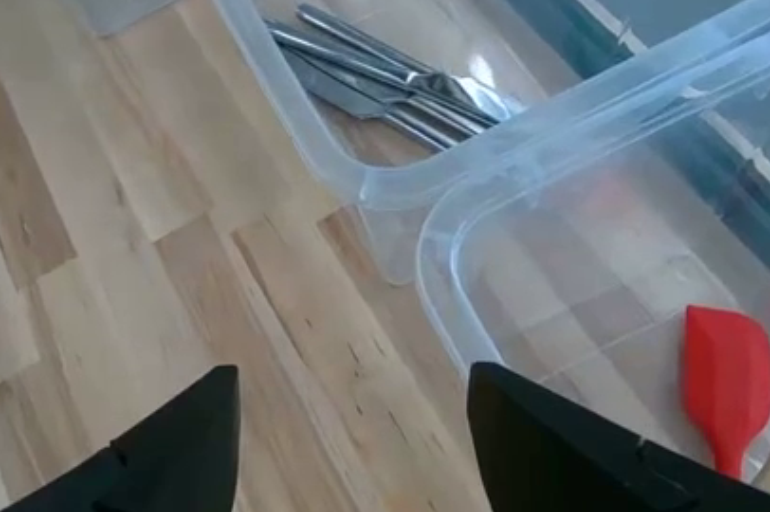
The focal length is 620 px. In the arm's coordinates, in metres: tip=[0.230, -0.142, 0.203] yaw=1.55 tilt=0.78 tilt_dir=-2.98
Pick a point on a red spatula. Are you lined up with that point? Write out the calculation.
Red spatula: at (729, 385)
Spot straight below the gripper: (402, 490)
Error right in the image ≈ 0.155 m
Error up in the image ≈ 0.043 m
Image right, in the arm's axes = (cos(yaw), sin(yaw)) = (cos(1.55), sin(1.55)) = (0.021, 1.000)
Image up, in the arm's axes = (-sin(yaw), cos(yaw)) = (-1.000, 0.021)
Move = error right × image right + error up × image up = 0.155 × (0.021, 1.000) + 0.043 × (-1.000, 0.021) = (-0.040, 0.156) m
Goal = tip + move = (0.230, -0.142) + (-0.040, 0.156) = (0.190, 0.014) m
Distance to move = √((-0.040)² + 0.156²) = 0.161 m
Lined up (within 0.02 m)? 0.161 ≥ 0.02, so no
